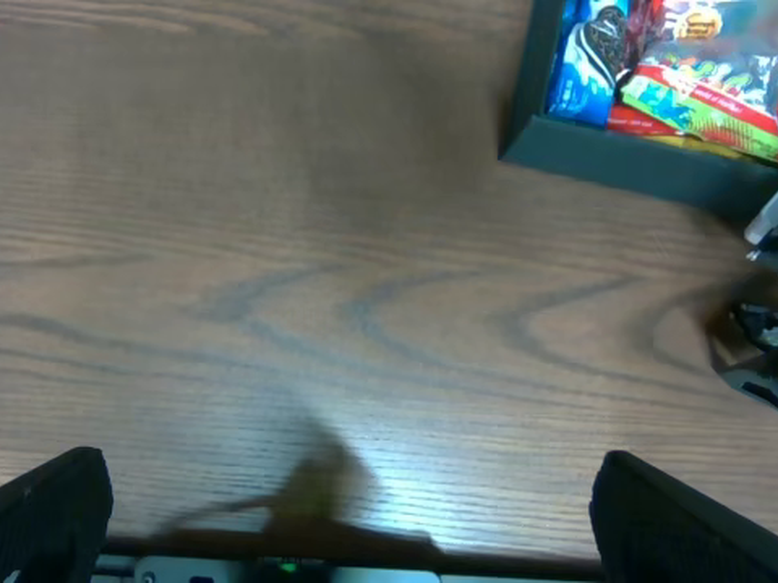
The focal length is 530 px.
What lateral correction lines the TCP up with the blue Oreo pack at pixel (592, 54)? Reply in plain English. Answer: Roughly 0.147 meters to the right.
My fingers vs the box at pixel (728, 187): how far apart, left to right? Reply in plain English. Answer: Roughly 0.255 meters to the right.
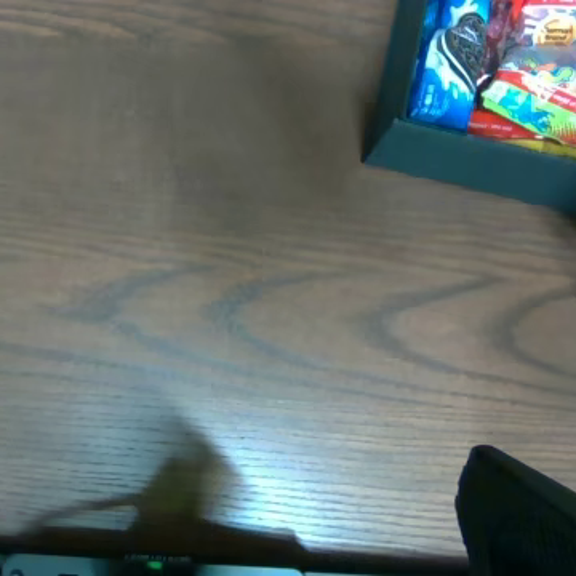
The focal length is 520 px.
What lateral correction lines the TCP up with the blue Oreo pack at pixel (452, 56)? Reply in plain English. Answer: Roughly 0.144 meters to the right.
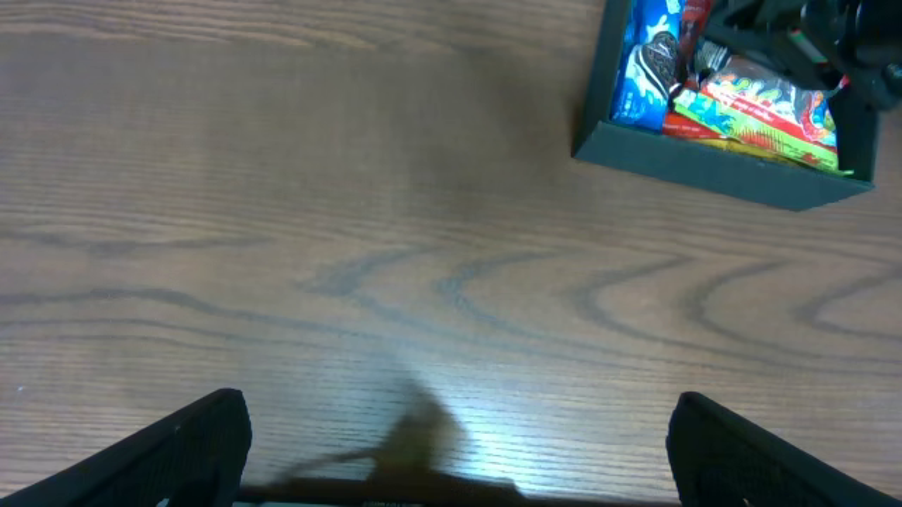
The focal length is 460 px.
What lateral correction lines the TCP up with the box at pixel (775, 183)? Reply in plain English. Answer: Roughly 0.252 meters to the right.
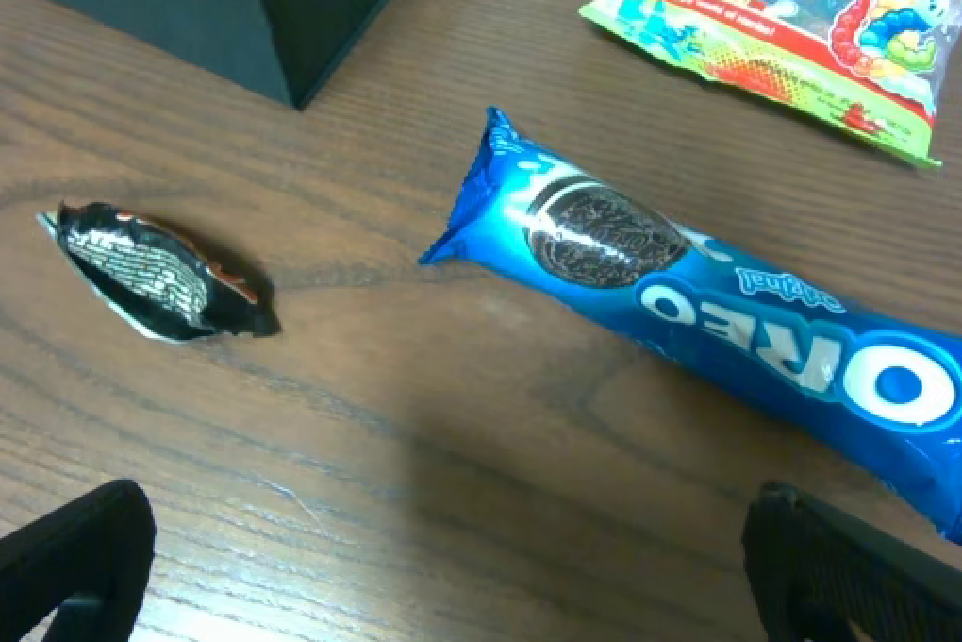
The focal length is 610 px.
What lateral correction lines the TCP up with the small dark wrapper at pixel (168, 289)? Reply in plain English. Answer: Roughly 0.087 meters to the left.
